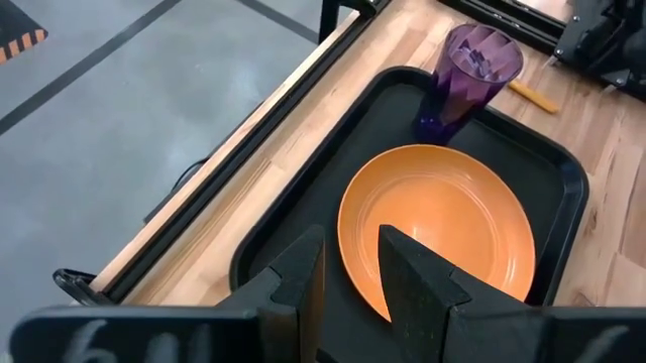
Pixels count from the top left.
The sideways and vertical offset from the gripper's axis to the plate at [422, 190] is 12.7 centimetres right and 11.1 centimetres down.
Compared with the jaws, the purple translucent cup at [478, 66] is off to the right.
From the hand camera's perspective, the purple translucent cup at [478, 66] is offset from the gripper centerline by 5.6 centimetres up.
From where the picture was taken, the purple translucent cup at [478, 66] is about 39.7 centimetres away.
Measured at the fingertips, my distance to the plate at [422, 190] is 37.8 centimetres.
